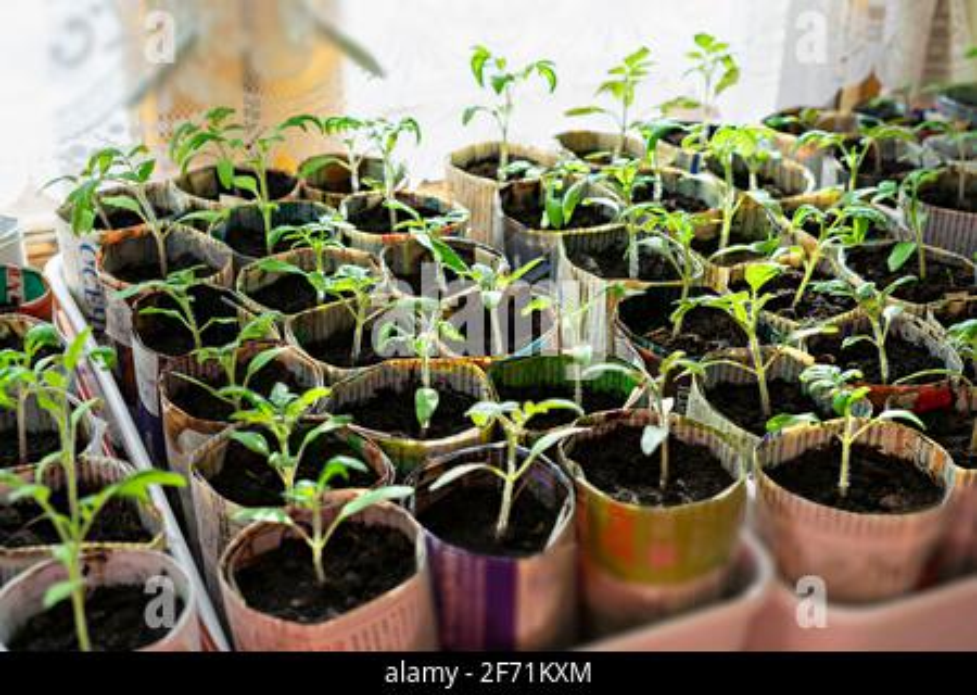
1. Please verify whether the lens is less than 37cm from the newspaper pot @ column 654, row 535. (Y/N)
N.
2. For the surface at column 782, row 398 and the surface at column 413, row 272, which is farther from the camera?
The surface at column 413, row 272.
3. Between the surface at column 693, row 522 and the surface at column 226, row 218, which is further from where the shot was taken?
The surface at column 226, row 218.
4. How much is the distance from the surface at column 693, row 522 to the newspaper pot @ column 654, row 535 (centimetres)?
~1.5cm.
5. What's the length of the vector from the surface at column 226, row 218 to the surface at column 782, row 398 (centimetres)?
~29.2cm.
